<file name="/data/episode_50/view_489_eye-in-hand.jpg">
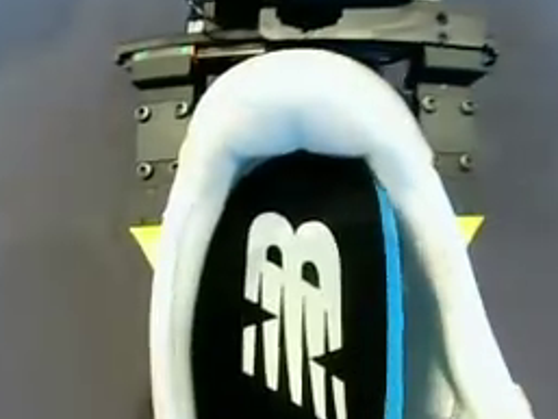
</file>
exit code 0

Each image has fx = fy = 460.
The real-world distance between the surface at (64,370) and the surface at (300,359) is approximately 14 centimeters.
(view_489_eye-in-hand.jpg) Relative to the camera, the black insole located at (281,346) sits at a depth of 11 centimeters.
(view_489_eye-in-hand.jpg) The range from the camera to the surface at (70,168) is 22 centimeters.
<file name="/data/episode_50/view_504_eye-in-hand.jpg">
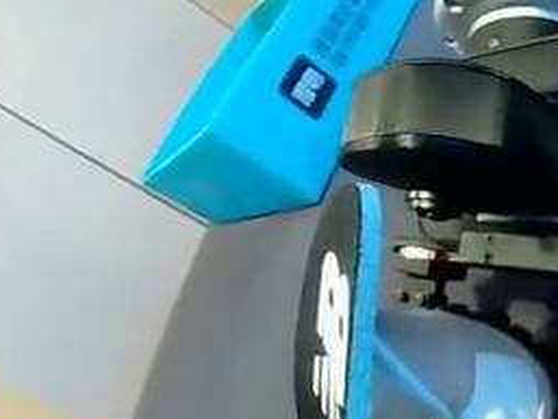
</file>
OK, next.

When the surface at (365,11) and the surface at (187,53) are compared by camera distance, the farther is the surface at (187,53).
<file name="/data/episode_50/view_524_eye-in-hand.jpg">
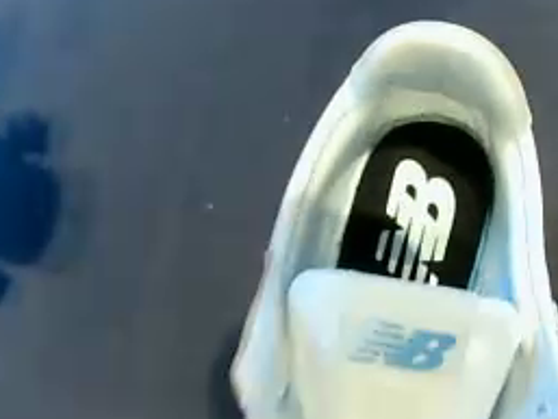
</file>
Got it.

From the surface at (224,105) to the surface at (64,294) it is 15 centimeters.
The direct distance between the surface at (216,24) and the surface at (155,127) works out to 8 centimeters.
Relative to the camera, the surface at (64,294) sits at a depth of 27 centimeters.
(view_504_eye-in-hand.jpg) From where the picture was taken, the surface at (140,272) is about 157 centimeters away.
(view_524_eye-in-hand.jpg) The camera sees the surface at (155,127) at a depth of 27 centimeters.
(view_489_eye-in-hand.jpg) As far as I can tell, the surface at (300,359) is 11 centimeters from the camera.
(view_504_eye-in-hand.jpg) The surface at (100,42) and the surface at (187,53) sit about 37 centimeters from each other.
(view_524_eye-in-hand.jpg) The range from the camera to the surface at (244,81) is 26 centimeters.
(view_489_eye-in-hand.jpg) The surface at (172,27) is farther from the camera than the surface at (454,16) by 11 centimeters.
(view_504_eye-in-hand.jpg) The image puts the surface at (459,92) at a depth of 12 centimeters.
